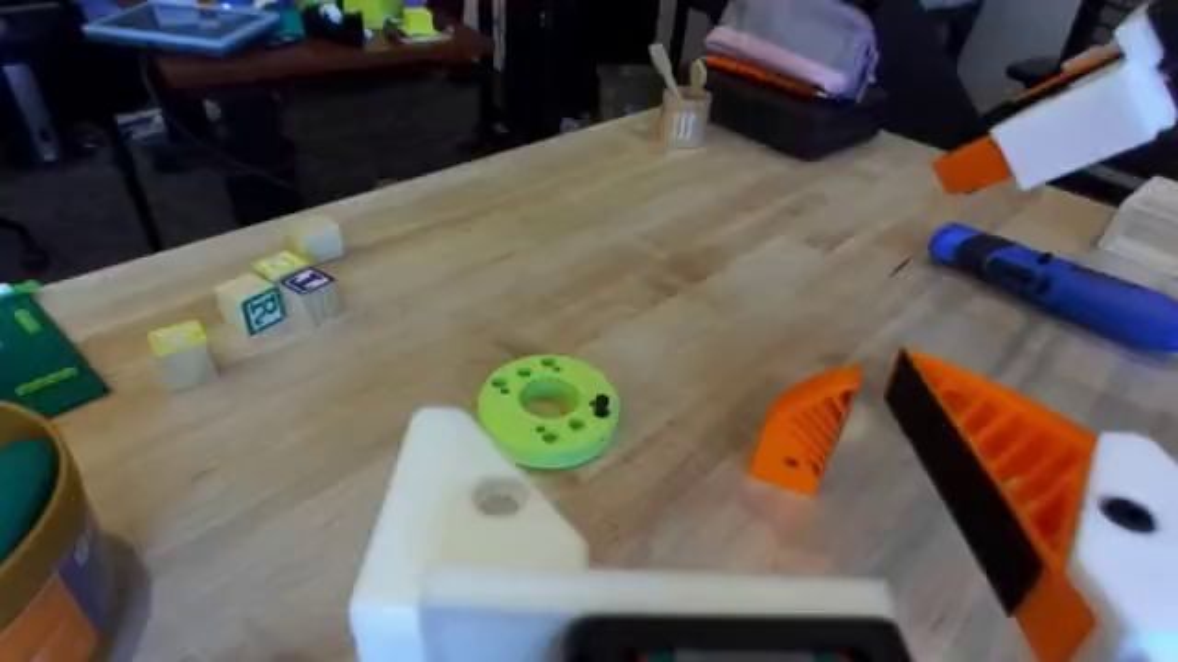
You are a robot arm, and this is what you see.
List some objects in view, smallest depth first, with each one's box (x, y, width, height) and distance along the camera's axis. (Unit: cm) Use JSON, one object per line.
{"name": "brown round container", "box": [0, 403, 110, 259], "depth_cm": 24.5}
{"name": "orange plastic wedge", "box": [933, 136, 79, 57], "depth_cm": 32.4}
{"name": "orange plastic wedge", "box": [751, 368, 110, 127], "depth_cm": 37.2}
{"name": "wooden letter block", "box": [149, 320, 68, 72], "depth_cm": 41.4}
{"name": "dark green box", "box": [0, 294, 109, 123], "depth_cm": 42.3}
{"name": "lime green disc", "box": [477, 355, 143, 114], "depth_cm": 42.8}
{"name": "wooden letter block", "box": [215, 274, 70, 63], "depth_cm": 46.6}
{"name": "wooden letter block", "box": [280, 267, 61, 60], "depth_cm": 47.2}
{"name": "wooden letter block", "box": [252, 250, 57, 33], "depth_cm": 49.4}
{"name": "wooden letter block", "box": [289, 217, 57, 48], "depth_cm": 54.4}
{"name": "small wooden cup", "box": [659, 86, 53, 63], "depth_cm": 77.2}
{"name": "black pouch", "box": [707, 70, 171, 90], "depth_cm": 78.3}

